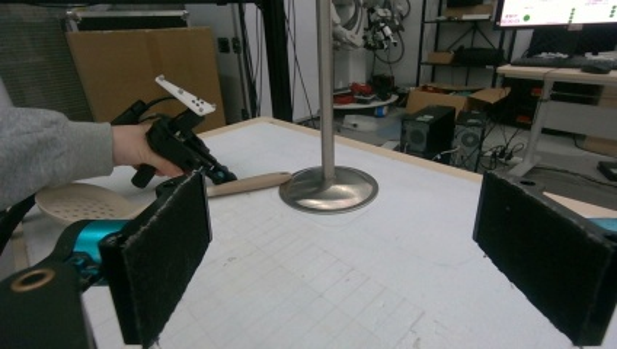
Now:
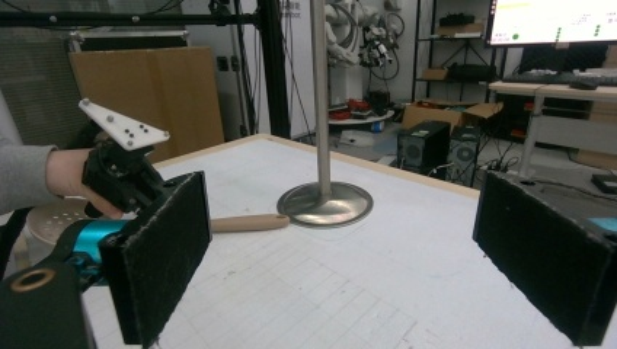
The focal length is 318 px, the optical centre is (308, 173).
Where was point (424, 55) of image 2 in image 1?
[430, 38]
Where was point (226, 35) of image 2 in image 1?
[227, 15]
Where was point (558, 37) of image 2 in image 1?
[571, 18]
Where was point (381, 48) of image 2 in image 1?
[386, 30]
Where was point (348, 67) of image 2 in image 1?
[352, 50]
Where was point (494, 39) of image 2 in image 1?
[503, 21]
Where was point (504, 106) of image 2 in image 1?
[511, 91]
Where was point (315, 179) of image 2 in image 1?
[318, 163]
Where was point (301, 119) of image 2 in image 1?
[304, 103]
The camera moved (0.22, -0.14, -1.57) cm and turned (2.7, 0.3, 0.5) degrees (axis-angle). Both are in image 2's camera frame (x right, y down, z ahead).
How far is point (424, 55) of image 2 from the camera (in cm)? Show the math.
Same point in image 1: (430, 38)
Lens distortion: small
Corrected for the turn = (430, 38) rotated by (-2.7, -0.3, -0.5) degrees = (425, 55)
Disparity in x = 425 - 424 = 1 px, too small to triangulate
Estimated depth ≈ 329.3 cm
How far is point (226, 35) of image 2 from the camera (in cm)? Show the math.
Same point in image 1: (227, 15)
Lens distortion: small
Corrected for the turn = (227, 15) rotated by (-2.7, -0.3, -0.5) degrees = (226, 34)
Disparity in y = 34 - 35 = -1 px, too small to triangulate
Estimated depth ≈ 218.4 cm
